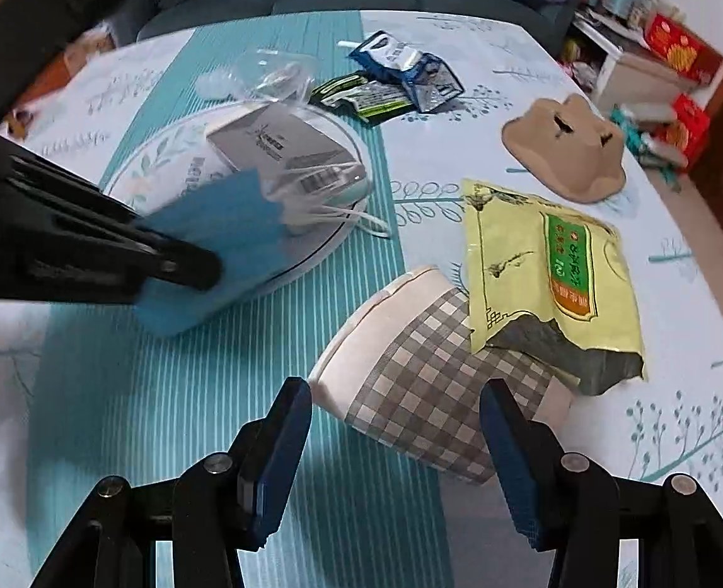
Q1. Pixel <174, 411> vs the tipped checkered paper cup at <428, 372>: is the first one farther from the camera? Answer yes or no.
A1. yes

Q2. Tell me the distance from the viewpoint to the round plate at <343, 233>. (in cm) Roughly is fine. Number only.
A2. 24

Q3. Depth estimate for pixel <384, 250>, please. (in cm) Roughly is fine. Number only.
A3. 24

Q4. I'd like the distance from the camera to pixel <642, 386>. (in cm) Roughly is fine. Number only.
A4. 19

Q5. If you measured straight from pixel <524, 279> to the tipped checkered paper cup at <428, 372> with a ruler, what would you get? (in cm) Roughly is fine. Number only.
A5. 6

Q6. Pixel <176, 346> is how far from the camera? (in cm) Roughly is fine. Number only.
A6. 20

